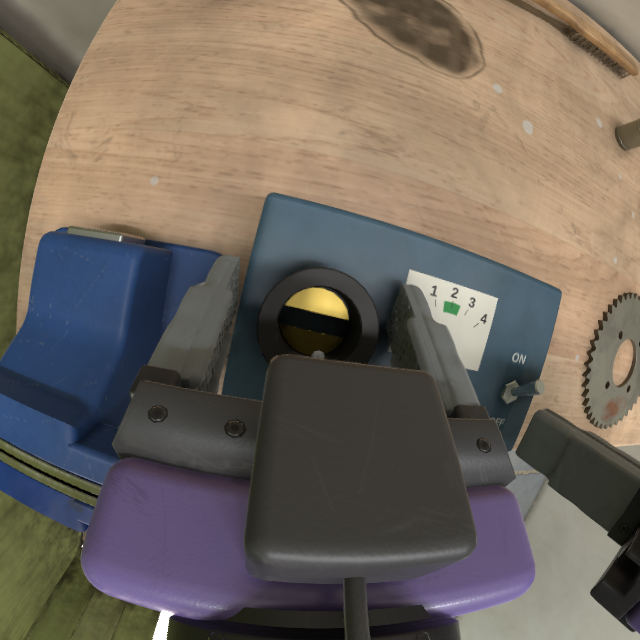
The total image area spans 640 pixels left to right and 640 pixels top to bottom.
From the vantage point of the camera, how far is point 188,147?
211mm

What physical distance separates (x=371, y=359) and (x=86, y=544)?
15.2 cm

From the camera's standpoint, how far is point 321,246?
162mm

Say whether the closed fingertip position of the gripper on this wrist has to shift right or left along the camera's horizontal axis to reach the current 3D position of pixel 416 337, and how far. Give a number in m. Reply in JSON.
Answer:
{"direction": "right", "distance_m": 0.038}

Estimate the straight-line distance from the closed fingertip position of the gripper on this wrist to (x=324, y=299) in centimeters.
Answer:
0.8

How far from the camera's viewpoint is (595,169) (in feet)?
0.80

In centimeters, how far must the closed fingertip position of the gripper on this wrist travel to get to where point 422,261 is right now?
6.0

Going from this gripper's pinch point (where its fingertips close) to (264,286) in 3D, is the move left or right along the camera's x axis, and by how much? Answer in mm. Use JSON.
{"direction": "left", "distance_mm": 27}

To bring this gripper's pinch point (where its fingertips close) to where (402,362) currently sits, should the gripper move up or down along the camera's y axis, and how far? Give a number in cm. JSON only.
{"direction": "down", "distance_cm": 3.1}

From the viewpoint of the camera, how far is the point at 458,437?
0.07 metres

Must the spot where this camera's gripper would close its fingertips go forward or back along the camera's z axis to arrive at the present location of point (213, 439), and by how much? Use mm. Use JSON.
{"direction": "back", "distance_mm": 95}

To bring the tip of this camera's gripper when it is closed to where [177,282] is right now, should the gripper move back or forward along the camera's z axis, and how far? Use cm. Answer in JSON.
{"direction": "forward", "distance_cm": 5.4}

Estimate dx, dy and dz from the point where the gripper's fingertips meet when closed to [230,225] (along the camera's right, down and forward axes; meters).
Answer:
(-0.063, -0.055, 0.065)

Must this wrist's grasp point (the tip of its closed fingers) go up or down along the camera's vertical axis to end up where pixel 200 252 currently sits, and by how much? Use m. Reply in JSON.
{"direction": "up", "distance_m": 0.033}

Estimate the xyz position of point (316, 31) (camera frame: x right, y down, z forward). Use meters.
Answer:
(-0.003, -0.246, 0.204)

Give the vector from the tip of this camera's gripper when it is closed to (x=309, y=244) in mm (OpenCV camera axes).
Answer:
(-4, -25, 4)

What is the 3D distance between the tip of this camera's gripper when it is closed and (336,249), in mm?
25

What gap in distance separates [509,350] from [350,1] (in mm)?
325

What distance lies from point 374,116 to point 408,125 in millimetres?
28

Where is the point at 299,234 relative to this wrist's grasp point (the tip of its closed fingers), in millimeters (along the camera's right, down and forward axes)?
(-9, -30, 3)
